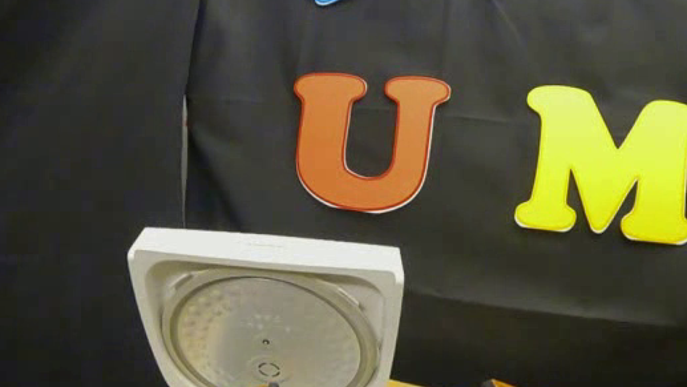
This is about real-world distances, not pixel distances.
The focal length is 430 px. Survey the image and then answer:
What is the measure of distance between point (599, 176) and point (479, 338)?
40.3cm

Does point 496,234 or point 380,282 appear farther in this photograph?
point 496,234

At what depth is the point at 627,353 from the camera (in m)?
0.60

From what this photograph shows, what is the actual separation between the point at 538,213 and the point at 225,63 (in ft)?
2.43

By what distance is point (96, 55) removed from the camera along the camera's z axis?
702 mm

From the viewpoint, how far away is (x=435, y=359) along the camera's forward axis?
0.74 meters

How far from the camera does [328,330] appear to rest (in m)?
0.34

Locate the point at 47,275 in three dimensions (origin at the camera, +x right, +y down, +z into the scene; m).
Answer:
(-0.579, 0.168, 0.659)

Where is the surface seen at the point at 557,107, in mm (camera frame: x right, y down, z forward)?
(377, -181, 675)

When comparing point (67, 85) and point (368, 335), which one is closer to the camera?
point (368, 335)

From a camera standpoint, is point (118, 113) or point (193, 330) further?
point (118, 113)

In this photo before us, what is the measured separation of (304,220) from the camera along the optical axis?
85.0 cm

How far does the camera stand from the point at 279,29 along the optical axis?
865 mm

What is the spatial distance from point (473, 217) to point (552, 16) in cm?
46.2

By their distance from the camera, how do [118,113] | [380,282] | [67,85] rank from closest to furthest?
[380,282]
[67,85]
[118,113]

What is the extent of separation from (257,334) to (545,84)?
26.04 inches

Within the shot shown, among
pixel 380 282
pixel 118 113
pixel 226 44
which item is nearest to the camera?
pixel 380 282

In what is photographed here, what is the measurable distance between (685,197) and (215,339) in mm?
773

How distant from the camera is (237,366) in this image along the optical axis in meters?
0.36

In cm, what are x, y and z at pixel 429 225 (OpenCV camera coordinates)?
(15.8, 6.6, 76.2)

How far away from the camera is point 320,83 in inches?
33.03

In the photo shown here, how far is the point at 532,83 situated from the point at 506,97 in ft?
0.19

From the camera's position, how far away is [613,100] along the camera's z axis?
635 millimetres
